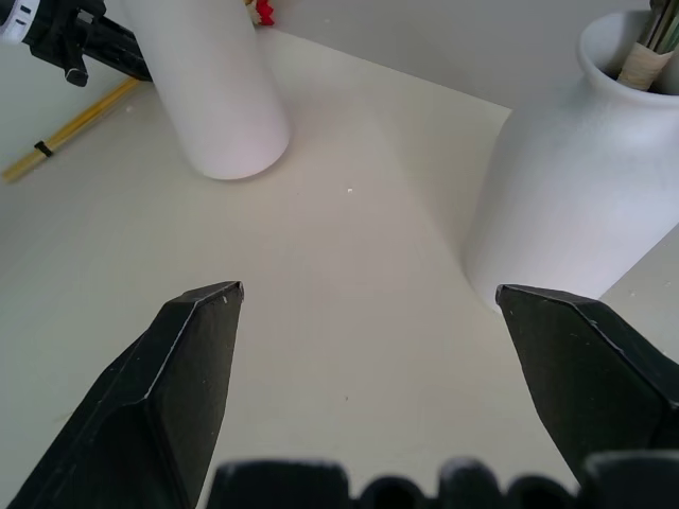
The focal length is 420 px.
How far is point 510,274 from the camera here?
0.218 m

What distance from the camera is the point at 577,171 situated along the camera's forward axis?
0.160 m

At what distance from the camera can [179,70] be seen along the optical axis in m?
0.243

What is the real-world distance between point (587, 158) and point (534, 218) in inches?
1.40

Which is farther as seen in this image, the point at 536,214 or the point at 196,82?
the point at 196,82

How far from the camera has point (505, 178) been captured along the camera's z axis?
0.192m

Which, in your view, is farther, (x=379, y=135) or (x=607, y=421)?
(x=379, y=135)

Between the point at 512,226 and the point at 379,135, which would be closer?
the point at 512,226

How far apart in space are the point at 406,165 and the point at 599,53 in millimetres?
168

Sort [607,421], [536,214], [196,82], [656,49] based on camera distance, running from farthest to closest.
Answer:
[196,82]
[536,214]
[656,49]
[607,421]

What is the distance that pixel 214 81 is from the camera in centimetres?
24.9

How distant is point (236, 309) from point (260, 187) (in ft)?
0.738

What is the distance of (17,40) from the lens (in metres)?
0.283

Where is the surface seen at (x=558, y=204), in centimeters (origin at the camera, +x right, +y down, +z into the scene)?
(9.2, -2.0, 17.1)

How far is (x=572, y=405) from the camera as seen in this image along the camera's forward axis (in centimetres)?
7.4

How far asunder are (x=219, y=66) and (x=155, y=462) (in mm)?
233

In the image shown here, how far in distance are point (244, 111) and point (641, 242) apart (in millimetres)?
227

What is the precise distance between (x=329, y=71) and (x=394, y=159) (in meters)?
0.123

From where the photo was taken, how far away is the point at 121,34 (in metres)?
0.322

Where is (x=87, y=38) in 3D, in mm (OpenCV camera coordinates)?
(-182, -159, 305)

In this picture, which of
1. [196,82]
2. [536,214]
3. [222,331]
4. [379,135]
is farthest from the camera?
[379,135]

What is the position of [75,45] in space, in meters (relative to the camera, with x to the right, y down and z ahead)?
(-0.188, -0.152, 0.301)

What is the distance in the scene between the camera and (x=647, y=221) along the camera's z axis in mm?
164
